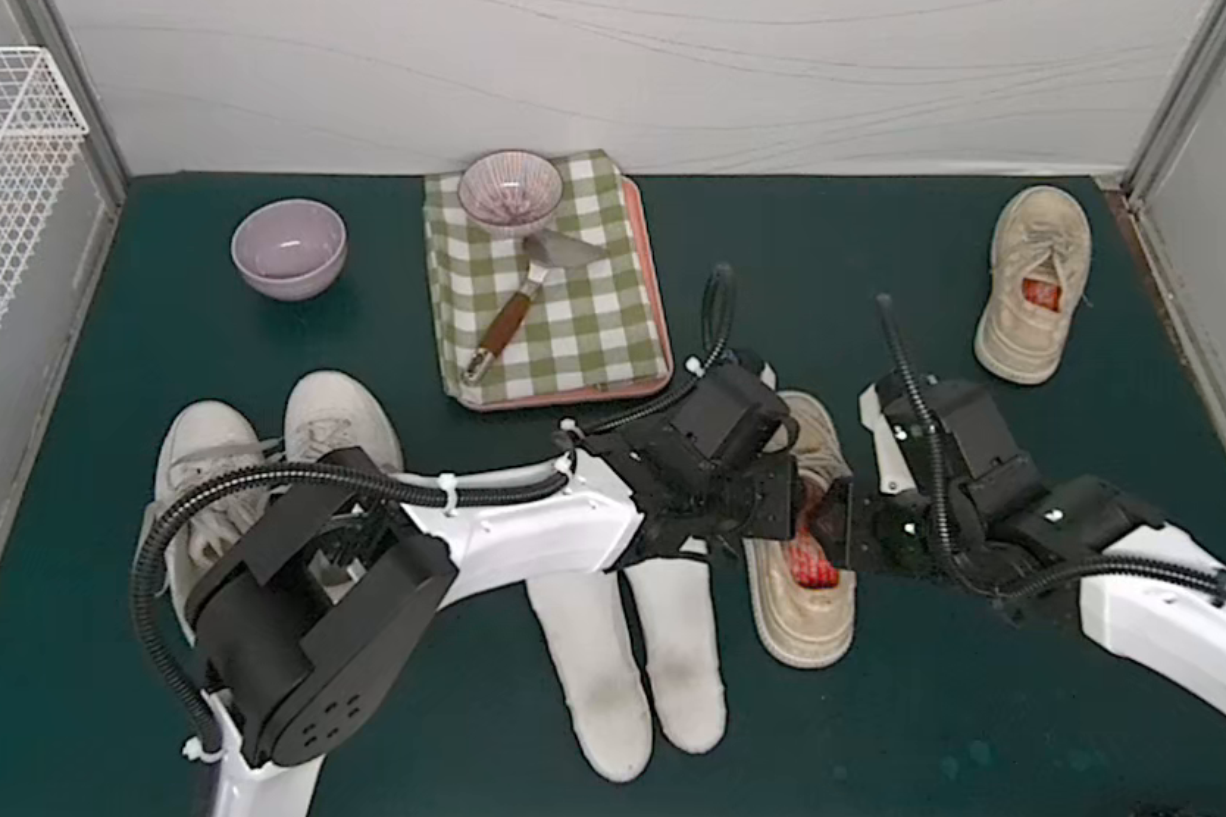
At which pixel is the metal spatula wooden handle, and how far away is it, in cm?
(546, 249), 118.3 cm
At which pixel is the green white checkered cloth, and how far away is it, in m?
(590, 326), 1.105 m
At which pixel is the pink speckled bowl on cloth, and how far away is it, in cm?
(503, 190), 119.2 cm
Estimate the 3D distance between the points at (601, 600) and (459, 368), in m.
0.274
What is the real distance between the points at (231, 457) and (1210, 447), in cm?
91.6
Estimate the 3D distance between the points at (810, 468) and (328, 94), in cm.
64.5
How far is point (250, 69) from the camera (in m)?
1.149
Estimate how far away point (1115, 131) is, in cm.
120.7
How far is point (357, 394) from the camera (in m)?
1.021
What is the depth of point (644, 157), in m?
1.241
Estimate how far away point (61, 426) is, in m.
1.031
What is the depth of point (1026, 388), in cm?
105.8
